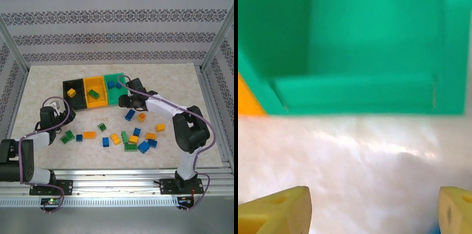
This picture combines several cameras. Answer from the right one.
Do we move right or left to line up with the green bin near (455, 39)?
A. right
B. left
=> A
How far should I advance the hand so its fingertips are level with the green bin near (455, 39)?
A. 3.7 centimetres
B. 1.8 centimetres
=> A
